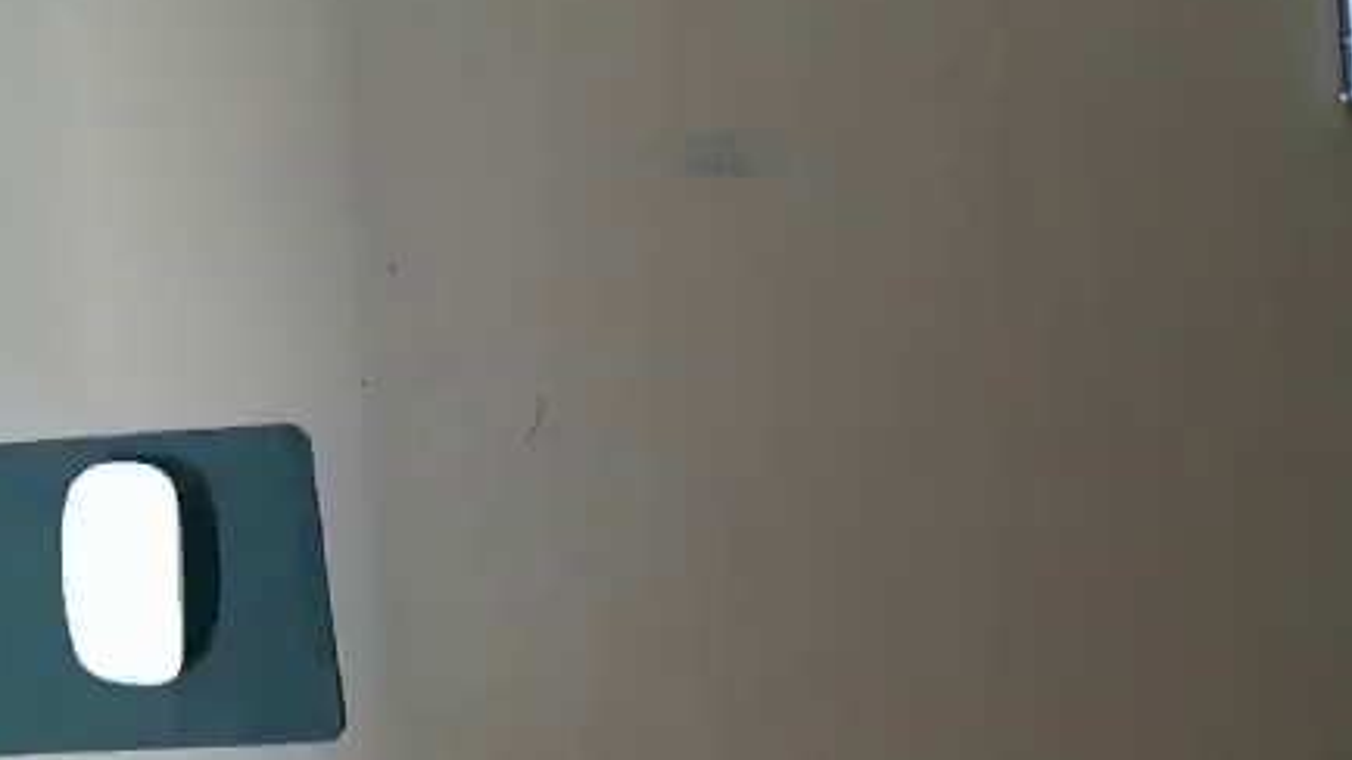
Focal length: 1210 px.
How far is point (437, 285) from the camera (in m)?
0.569
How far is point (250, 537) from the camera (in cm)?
59.8
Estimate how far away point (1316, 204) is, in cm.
53.7
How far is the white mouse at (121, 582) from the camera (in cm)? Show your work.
Physical size ~ 11.0 cm
Opposite edges: (121, 462), (121, 683)
Apparent size = 683 - 462 = 221 px
Depth = focal length * physical size / apparent size = 1210 * 11.0 / 221 = 60.2 cm
